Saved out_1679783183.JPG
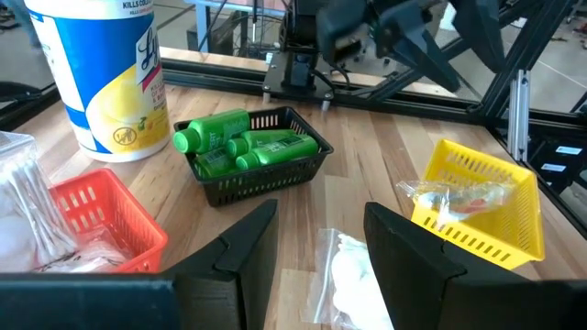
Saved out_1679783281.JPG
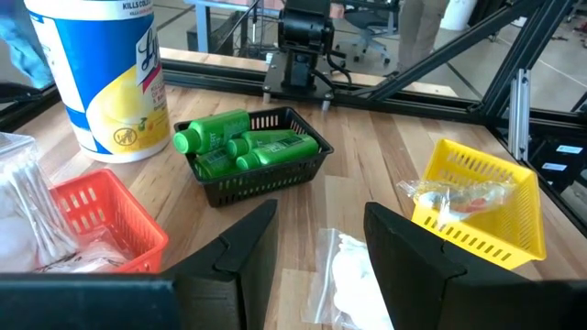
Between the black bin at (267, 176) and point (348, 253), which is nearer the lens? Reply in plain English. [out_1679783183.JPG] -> Between point (348, 253) and the black bin at (267, 176), the one closer to the camera is point (348, 253).
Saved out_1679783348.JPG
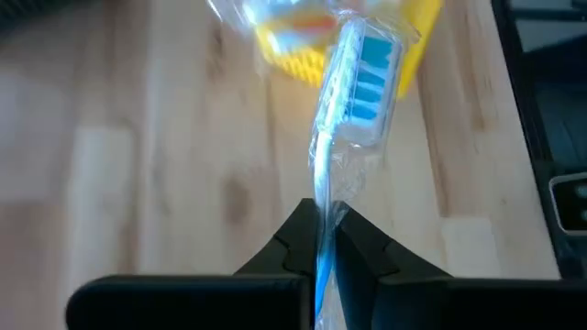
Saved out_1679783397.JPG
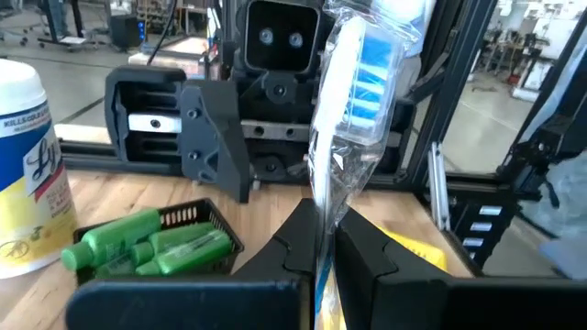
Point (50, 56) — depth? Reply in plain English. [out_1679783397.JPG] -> Point (50, 56) has a depth from the camera of 442.0 cm.
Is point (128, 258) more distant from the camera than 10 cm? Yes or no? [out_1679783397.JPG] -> Yes.
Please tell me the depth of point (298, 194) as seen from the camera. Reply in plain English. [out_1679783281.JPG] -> Relative to the camera, point (298, 194) sits at a depth of 35.4 cm.
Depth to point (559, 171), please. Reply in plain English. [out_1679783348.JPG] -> In camera coordinates, point (559, 171) has a depth of 24.4 cm.
